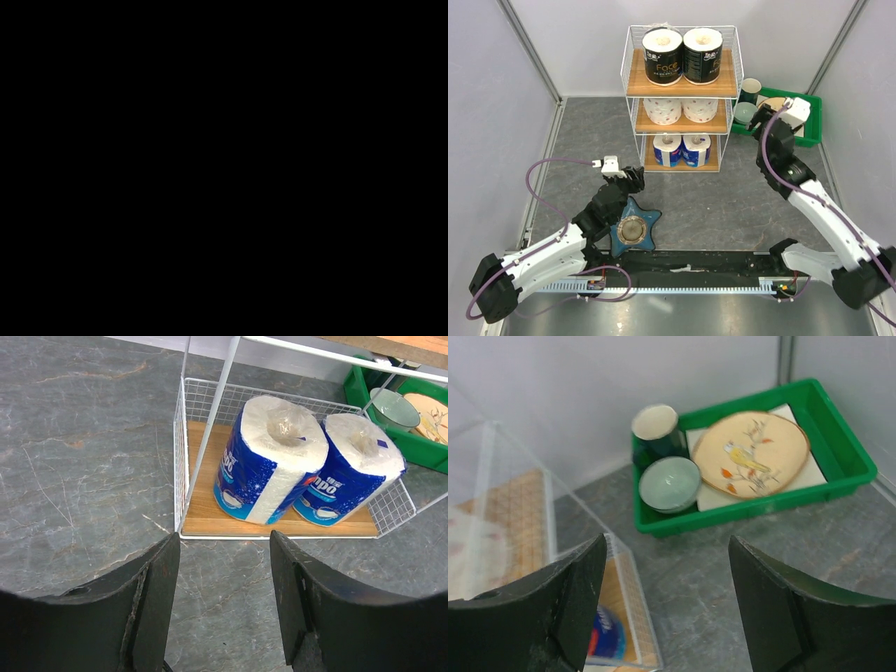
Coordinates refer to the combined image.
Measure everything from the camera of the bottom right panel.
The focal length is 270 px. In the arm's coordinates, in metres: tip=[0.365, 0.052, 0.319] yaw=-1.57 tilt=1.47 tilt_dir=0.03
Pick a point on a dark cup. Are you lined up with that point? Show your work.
Dark cup: pixel (656, 427)
Where the gripper would land if it went straight down: (733, 632)
Gap right in the image ≈ -0.080 m
Gap up in the image ≈ 0.326 m
Image right, in the arm's axes = (cos(yaw), sin(yaw)) = (cos(-1.57), sin(-1.57)) = (0.001, -1.000)
Image up, in the arm's axes = (-sin(yaw), cos(yaw)) = (1.000, 0.001)
Move = gap right × image right + gap up × image up = -0.080 × (0.001, -1.000) + 0.326 × (1.000, 0.001) = (0.326, 0.080) m
Goal = tip + move = (0.365, 0.052) + (0.326, 0.080) = (0.691, 0.132) m
Length of the move = √(0.326² + 0.080²) = 0.336 m
Lined up (within 0.02 m)? 0.336 ≥ 0.02, so no
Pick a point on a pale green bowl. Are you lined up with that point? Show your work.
Pale green bowl: pixel (670, 483)
Where the gripper would land if it went straight down: (733, 632)
Gap right in the image ≈ -0.073 m
Gap up in the image ≈ 0.240 m
Image right, in the arm's axes = (cos(yaw), sin(yaw)) = (cos(-1.57), sin(-1.57)) = (0.001, -1.000)
Image up, in the arm's axes = (-sin(yaw), cos(yaw)) = (1.000, 0.001)
Move = gap right × image right + gap up × image up = -0.073 × (0.001, -1.000) + 0.240 × (1.000, 0.001) = (0.240, 0.073) m
Goal = tip + move = (0.365, 0.052) + (0.240, 0.073) = (0.605, 0.125) m
Length of the move = √(0.240² + 0.073²) = 0.251 m
Lined up (within 0.02 m)? 0.251 ≥ 0.02, so no
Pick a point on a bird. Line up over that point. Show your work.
Bird: pixel (750, 454)
Where the gripper would land if it went straight down: (733, 632)
Gap right in the image ≈ 0.075 m
Gap up in the image ≈ 0.296 m
Image right, in the arm's axes = (cos(yaw), sin(yaw)) = (cos(-1.57), sin(-1.57)) = (0.001, -1.000)
Image up, in the arm's axes = (-sin(yaw), cos(yaw)) = (1.000, 0.001)
Move = gap right × image right + gap up × image up = 0.075 × (0.001, -1.000) + 0.296 × (1.000, 0.001) = (0.296, -0.075) m
Goal = tip + move = (0.365, 0.052) + (0.296, -0.075) = (0.661, -0.023) m
Length of the move = √(0.296² + (-0.075)²) = 0.305 m
Lined up already (within 0.02 m)? 0.305 ≥ 0.02, so no
